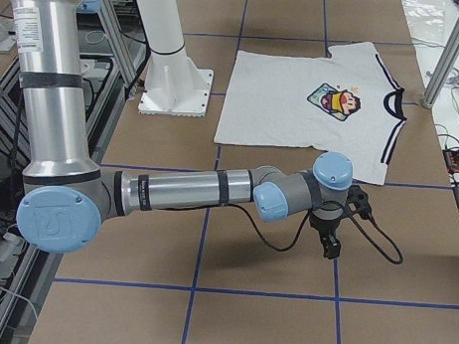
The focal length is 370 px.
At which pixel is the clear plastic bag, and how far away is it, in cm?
(429, 21), 197.1 cm
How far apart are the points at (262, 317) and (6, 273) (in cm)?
151.1
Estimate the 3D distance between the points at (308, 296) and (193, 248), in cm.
36.5
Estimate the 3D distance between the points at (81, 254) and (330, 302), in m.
0.732
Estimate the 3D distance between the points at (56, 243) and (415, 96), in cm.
137.2
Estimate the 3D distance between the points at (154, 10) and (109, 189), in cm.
69.7
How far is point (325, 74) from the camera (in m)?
1.557
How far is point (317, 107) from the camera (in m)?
1.443
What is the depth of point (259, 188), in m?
0.703
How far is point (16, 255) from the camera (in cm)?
185.9
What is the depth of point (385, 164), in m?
1.282
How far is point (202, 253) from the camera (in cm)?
108.8
